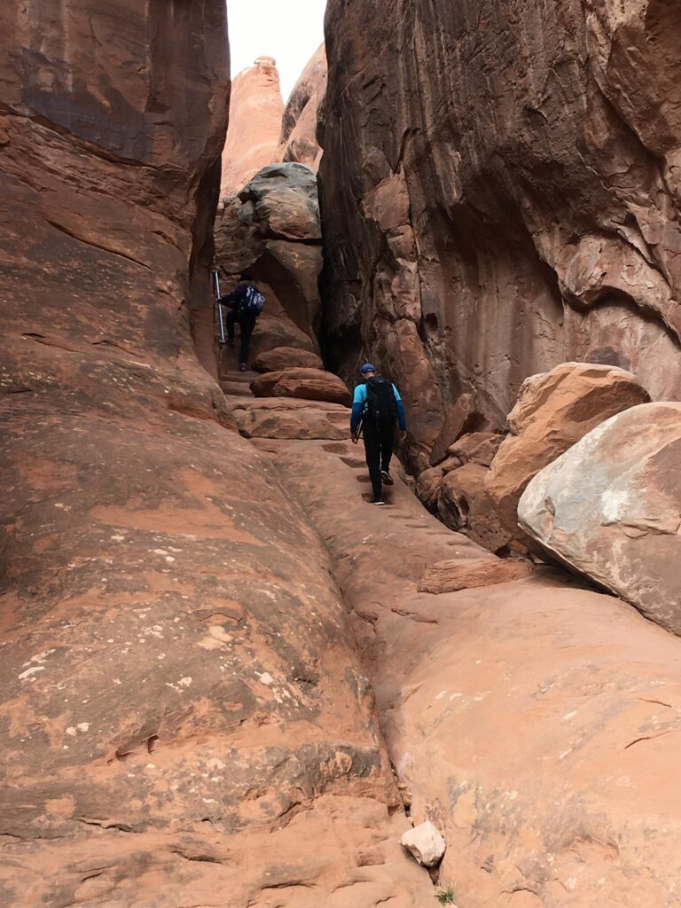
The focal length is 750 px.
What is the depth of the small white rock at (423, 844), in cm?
385.7
